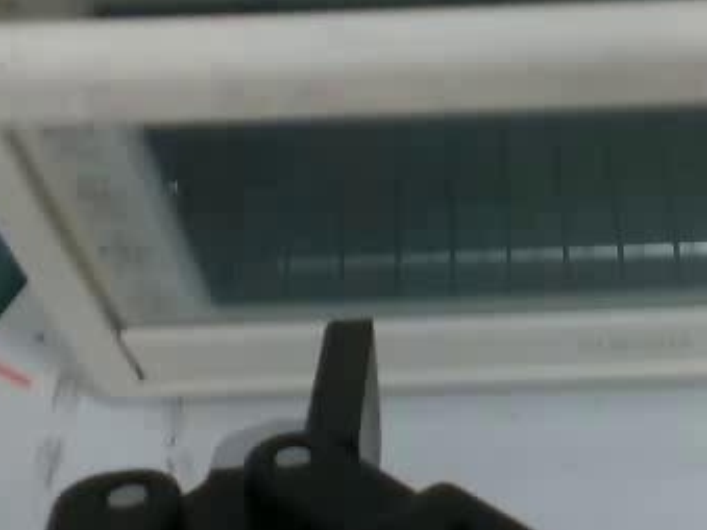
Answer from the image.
Tell me the distance from the camera to the handle seen at (526, 53). 26.2 cm
Range to the shut oven door seen at (570, 218)? 54.0 cm
In this picture, how far from the camera is the spot at (541, 336)? 51.2 cm
What distance separates the spot at (541, 336) from the spot at (545, 13)? 26.3 cm
Find the real distance, not the image one, between the spot at (247, 101) and the handle seen at (526, 53). 6.1 cm
Give the depth of the spot at (572, 245) relative to the camera. 53.5 cm
